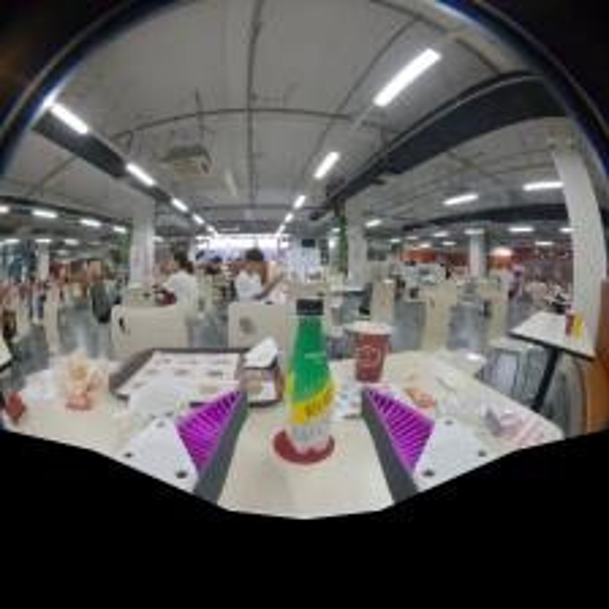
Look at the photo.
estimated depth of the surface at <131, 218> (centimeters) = 540.4
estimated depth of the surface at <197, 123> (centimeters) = 272.5
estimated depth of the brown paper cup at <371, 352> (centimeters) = 47.0
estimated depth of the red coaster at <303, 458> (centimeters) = 25.7
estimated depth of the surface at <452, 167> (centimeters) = 368.2
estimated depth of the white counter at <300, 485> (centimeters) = 21.1
